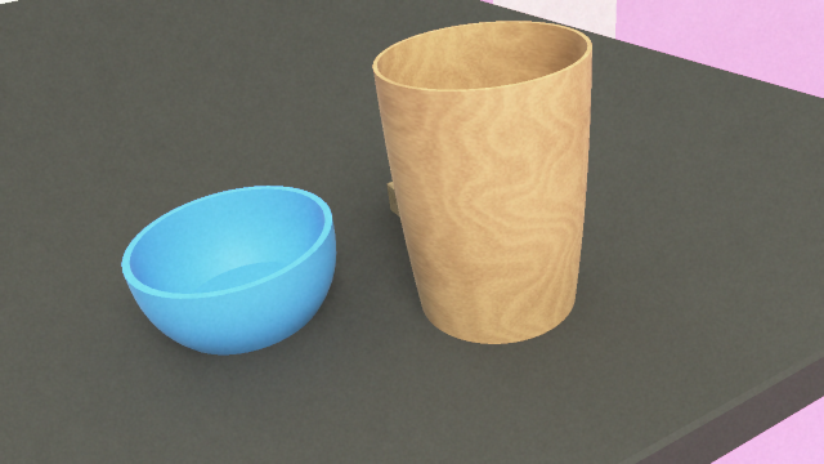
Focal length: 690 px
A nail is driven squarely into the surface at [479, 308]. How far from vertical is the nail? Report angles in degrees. 85
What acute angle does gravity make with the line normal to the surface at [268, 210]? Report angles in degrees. 84
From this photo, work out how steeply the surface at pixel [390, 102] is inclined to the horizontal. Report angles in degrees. 89
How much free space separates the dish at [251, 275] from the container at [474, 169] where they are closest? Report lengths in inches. 1.4
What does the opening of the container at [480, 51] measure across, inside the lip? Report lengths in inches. 3.3
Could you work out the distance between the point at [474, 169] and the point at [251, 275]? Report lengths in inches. 6.6
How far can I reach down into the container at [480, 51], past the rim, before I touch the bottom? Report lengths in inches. 4.5
